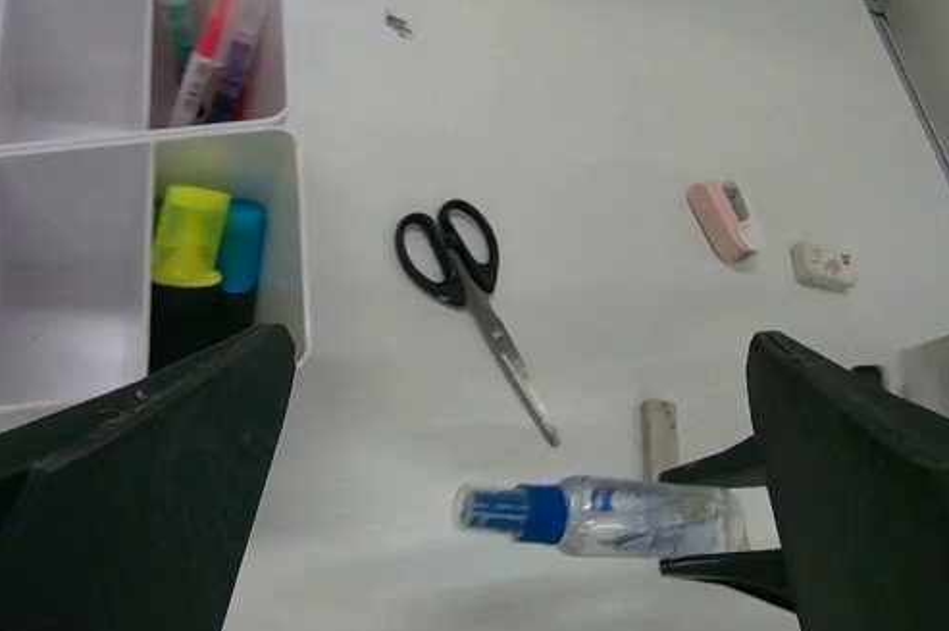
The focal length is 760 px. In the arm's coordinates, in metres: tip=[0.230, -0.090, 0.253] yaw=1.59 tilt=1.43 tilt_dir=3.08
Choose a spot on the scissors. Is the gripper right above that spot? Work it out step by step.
Scissors: at (466, 287)
Spot straight below the gripper: (260, 532)
Error right in the picture ≈ 0.090 m
Error up in the picture ≈ 0.144 m
Picture right, in the arm's axes = (cos(yaw), sin(yaw)) = (cos(1.59), sin(1.59)) = (-0.019, 1.000)
Picture up, in the arm's axes = (-sin(yaw), cos(yaw)) = (-1.000, -0.019)
Move = error right · picture right + error up · picture up = 0.090 · (-0.019, 1.000) + 0.144 · (-1.000, -0.019) = (-0.146, 0.087) m
Target = tip + move = (0.230, -0.090) + (-0.146, 0.087) = (0.084, -0.003) m
Length of the move = √((-0.146)² + 0.087²) = 0.170 m
Lined up (within 0.02 m)? 0.170 ≥ 0.02, so no
